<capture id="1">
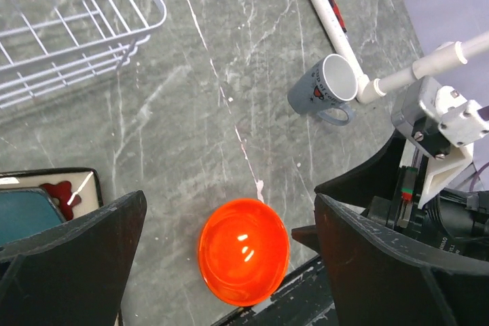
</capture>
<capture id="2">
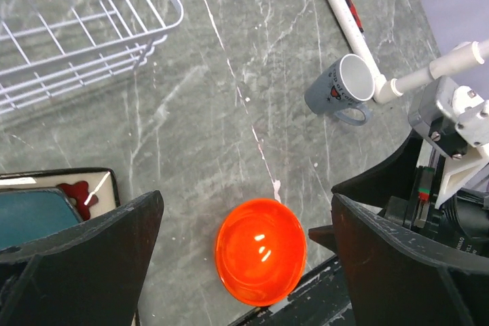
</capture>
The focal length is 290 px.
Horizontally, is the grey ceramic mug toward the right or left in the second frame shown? right
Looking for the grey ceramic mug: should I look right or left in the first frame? right
